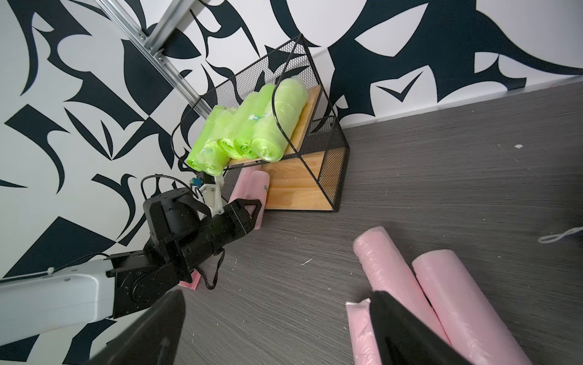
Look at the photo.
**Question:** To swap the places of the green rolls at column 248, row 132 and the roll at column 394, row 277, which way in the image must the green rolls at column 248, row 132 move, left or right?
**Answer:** right

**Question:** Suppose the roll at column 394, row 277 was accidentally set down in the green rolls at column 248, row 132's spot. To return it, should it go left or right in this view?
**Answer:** right

